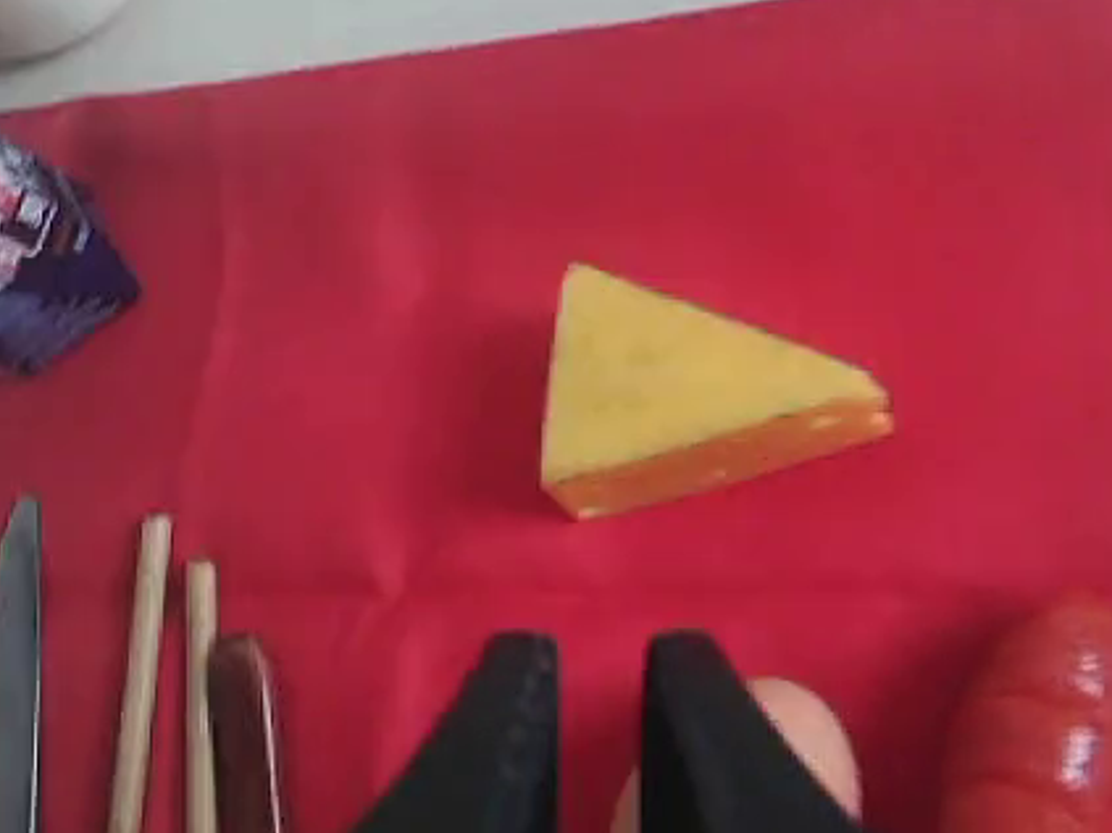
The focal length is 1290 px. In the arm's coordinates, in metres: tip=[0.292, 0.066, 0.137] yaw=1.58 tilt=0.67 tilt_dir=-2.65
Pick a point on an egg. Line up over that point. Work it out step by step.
Egg: pixel (826, 737)
Going straight down, the gripper lands at: (847, 702)
Error right in the image ≈ 0.000 m
Error up in the image ≈ -0.006 m
Image right, in the arm's axes = (cos(yaw), sin(yaw)) = (cos(1.58), sin(1.58)) = (-0.009, 1.000)
Image up, in the arm's axes = (-sin(yaw), cos(yaw)) = (-1.000, -0.009)
Move = error right · image right + error up · image up = 0.000 · (-0.009, 1.000) + (-0.006) · (-1.000, -0.009) = (0.006, 0.000) m
Goal = tip + move = (0.292, 0.066) + (0.006, 0.000) = (0.298, 0.066) m
Distance to move = √(0.006² + 0.000²) = 0.006 m
Lined up before the move (within 0.02 m)? 0.006 < 0.02, so yes
